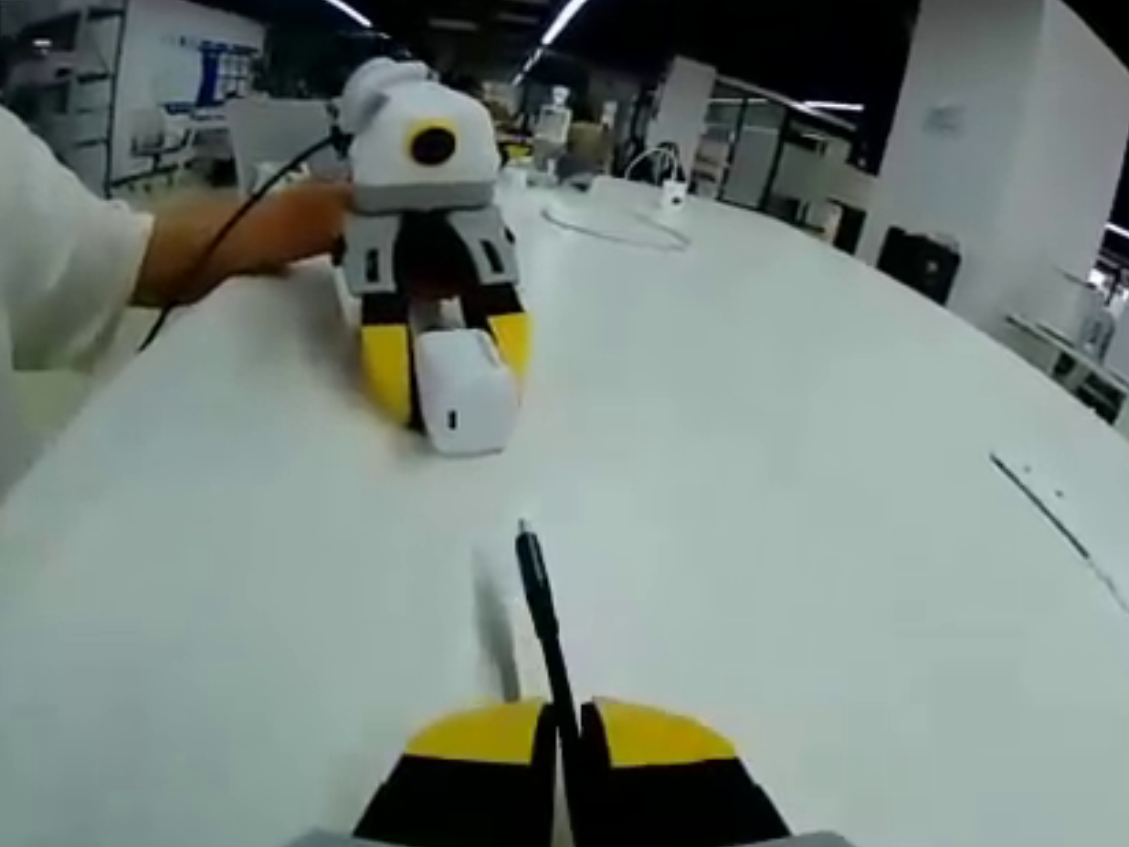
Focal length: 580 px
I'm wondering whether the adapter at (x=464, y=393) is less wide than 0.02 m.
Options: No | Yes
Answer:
No
